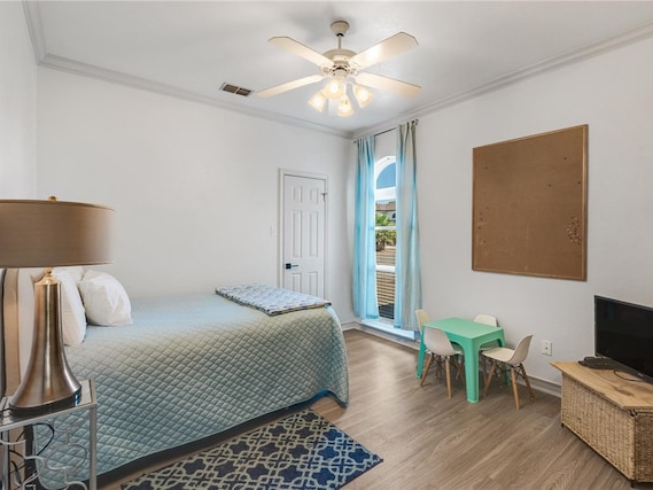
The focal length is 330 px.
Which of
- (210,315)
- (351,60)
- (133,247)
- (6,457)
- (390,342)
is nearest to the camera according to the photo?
(6,457)

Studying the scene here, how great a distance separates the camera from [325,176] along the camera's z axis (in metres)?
4.46

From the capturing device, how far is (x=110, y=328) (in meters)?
2.09

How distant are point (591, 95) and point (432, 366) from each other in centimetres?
268

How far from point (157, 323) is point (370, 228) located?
2898 mm

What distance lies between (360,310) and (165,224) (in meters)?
2.69

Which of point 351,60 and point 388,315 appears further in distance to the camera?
point 388,315

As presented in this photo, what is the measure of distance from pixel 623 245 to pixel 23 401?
356 cm

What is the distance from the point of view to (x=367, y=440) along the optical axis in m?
2.20

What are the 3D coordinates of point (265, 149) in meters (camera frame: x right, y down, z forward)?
(-0.72, -1.14, 3.96)

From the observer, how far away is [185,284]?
340 cm

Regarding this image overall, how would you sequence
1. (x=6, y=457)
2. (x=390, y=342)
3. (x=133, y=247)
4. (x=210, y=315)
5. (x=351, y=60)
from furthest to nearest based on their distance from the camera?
(x=390, y=342) → (x=133, y=247) → (x=210, y=315) → (x=351, y=60) → (x=6, y=457)

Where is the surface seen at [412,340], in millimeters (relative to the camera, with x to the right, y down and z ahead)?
(1029, 1138, 3976)

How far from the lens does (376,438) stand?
7.26 ft

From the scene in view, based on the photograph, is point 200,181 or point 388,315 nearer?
point 200,181

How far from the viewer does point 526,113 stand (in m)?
2.94

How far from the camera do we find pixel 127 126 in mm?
3094

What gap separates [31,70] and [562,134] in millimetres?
4112

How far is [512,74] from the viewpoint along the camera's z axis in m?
2.94

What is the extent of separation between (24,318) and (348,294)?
3.61 metres

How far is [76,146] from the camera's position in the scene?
2.86 m

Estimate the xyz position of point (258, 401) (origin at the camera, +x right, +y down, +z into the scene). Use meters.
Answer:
(-0.47, 1.09, 2.32)

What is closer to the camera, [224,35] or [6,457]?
[6,457]
